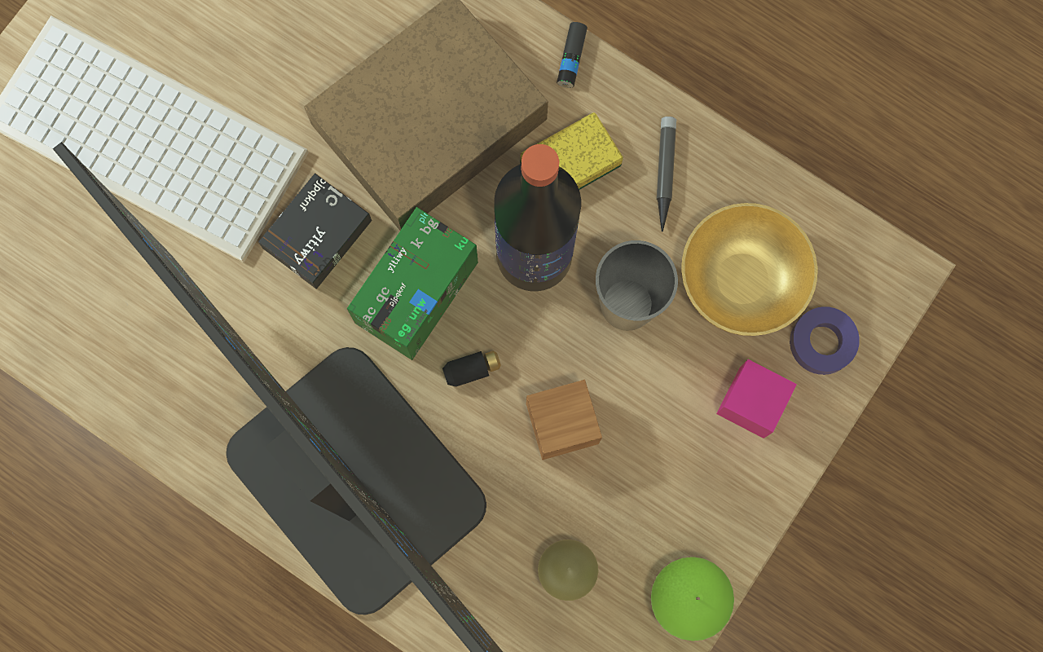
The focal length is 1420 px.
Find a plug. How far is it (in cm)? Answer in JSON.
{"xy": [470, 367], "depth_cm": 137.3}
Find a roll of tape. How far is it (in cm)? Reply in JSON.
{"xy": [842, 334], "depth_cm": 138.8}
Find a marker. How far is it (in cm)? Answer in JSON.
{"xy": [666, 166], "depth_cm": 142.3}
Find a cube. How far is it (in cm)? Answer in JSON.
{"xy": [563, 419], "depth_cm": 133.2}
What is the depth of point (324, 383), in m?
1.384
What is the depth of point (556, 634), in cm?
135.0
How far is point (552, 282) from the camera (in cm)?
139.2
